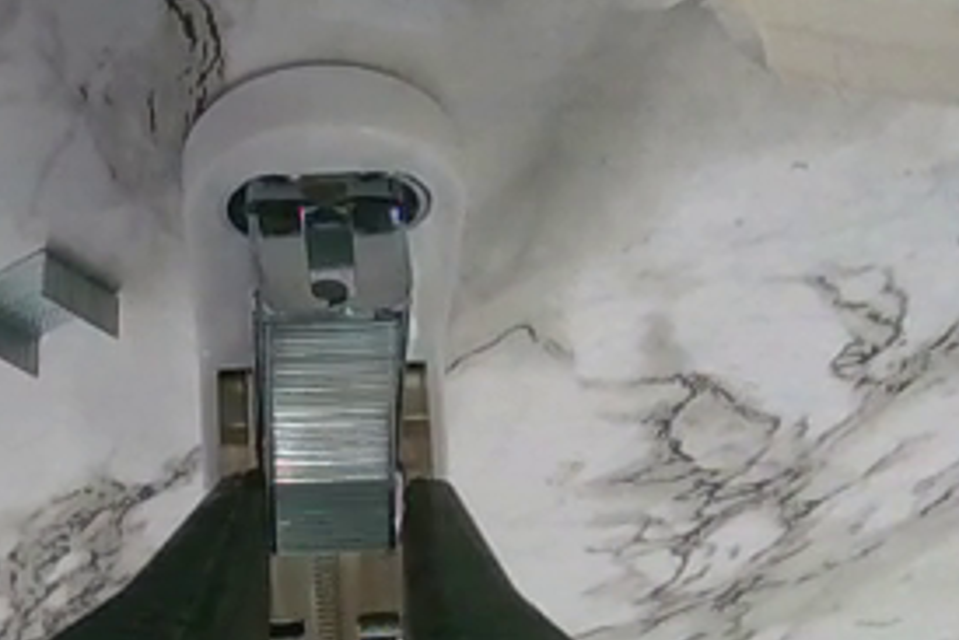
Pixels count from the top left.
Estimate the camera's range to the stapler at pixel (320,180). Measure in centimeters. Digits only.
13.3

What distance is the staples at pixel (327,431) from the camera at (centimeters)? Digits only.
14.3

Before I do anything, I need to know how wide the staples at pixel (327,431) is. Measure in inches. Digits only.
0.5

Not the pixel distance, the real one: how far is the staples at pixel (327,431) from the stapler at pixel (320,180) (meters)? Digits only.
0.027

